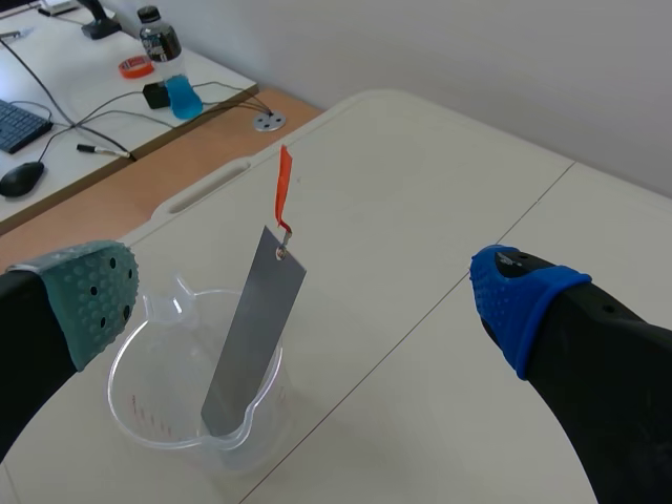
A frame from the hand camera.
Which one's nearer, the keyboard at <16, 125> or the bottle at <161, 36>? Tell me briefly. Looks like the bottle.
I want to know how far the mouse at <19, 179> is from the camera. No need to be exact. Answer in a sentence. Its depth is about 31 inches.
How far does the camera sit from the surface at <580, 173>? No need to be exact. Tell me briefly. Around 16 inches.
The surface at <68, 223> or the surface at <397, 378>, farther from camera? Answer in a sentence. The surface at <68, 223> lies farther out.
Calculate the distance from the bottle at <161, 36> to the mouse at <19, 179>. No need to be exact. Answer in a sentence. I get 16 inches.
